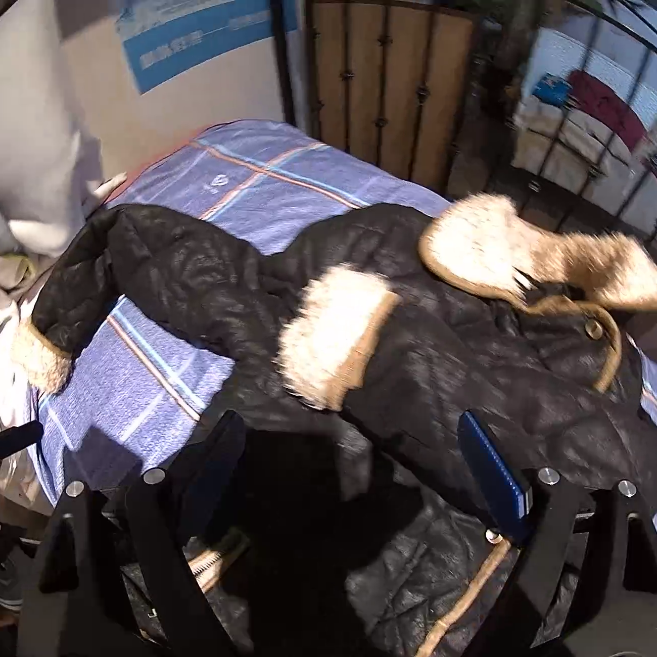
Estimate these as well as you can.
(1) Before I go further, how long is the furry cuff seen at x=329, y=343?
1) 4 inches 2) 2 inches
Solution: 1)
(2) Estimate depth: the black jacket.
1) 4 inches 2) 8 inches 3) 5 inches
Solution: 2)
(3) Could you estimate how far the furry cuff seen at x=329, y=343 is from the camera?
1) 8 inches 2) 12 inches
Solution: 1)
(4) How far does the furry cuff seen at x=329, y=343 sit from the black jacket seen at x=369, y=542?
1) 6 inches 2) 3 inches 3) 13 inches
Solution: 1)
